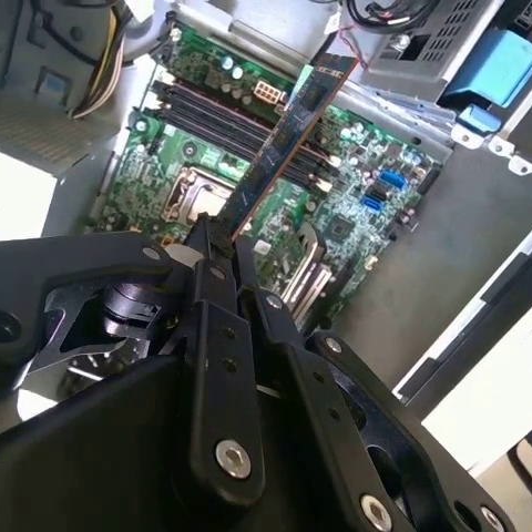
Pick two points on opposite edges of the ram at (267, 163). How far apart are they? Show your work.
Physical span: about 6.8 cm
Opposite edges: (226, 226), (340, 55)
Span in the image = sqrt((340 - 226)^2 + (226 - 55)^2) = 206 px
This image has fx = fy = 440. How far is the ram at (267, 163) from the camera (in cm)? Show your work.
Depth = focal length * physical span / span in the image = 440 * 6.8 / 206 = 14.5 cm
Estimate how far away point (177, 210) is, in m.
0.382
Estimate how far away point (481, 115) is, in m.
0.205
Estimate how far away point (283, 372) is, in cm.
9.4
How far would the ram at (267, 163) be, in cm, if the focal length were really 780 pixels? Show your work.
Depth = focal length * physical span / span in the image = 780 * 6.8 / 206 = 25.7 cm
